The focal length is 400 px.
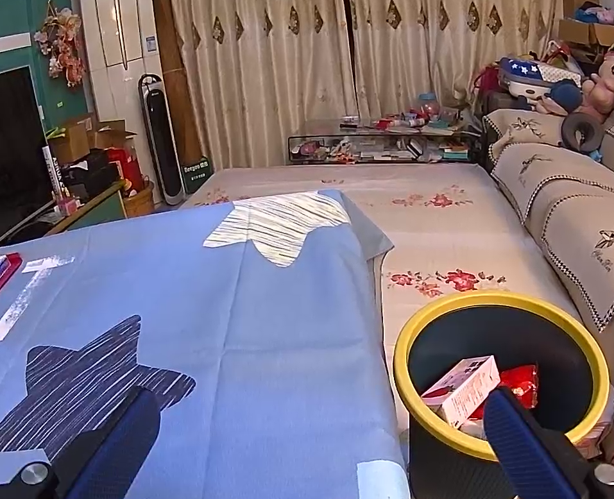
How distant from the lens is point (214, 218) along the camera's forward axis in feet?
1.846

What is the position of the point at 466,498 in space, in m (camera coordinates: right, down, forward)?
(0.183, 0.282, 0.359)

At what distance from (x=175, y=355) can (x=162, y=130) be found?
8.040 ft

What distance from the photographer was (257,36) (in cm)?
257.9

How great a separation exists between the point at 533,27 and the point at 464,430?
293.1 cm

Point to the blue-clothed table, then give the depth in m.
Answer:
(195, 375), 0.320 m

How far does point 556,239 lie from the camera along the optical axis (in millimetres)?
1175

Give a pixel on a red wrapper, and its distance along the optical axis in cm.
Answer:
(516, 378), 41.8 cm

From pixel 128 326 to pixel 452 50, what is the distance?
9.193 ft

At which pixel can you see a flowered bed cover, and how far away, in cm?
(426, 234), 159.5 cm

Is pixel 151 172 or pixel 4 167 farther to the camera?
pixel 151 172

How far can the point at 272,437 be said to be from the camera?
0.260 metres

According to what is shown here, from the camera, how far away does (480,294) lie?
44.4 cm

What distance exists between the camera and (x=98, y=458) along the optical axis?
0.069 meters

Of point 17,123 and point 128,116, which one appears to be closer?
point 17,123

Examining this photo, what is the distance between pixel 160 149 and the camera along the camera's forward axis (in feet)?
8.206

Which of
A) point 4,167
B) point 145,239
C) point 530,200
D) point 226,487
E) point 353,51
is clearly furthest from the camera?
point 353,51

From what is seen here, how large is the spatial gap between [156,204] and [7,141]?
1.191 m

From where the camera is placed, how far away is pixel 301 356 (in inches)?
13.01

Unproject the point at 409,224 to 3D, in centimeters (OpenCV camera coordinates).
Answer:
(44.5, -11.2, 169.0)
